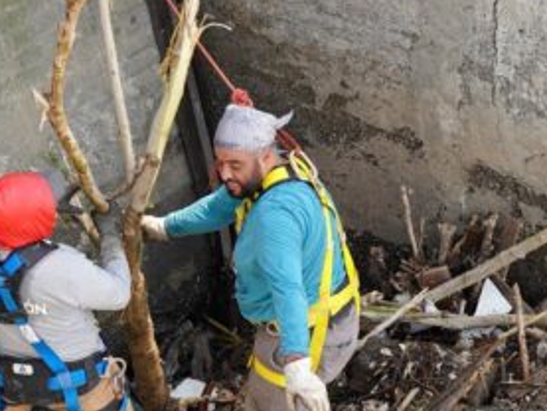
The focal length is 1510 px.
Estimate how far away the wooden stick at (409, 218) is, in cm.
754.7
